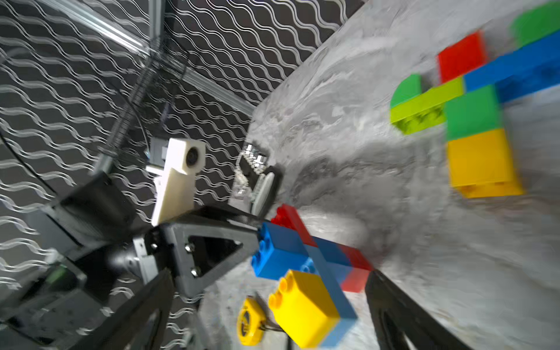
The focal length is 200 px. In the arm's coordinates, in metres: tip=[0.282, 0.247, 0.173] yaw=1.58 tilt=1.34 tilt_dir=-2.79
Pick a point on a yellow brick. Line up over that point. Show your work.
Yellow brick: at (302, 312)
Where the gripper would land: (429, 313)
Offset right in the image ~ -0.024 m
Offset up in the image ~ -0.006 m
Image right, in the arm's axes = (cos(yaw), sin(yaw)) = (cos(1.58), sin(1.58)) = (-0.009, 1.000)
Image up, in the arm's axes = (-sin(yaw), cos(yaw)) = (-1.000, -0.009)
Move = offset right * image right + offset up * image up = -0.024 * (-0.009, 1.000) + (-0.006) * (-1.000, -0.009) = (0.006, -0.024) m
Goal = tip + move = (0.282, 0.247) + (0.006, -0.024) = (0.288, 0.223) m
Length of the move = sqrt(0.006**2 + (-0.024)**2) = 0.025 m
Lined up already (within 0.02 m)? 0.025 >= 0.02, so no
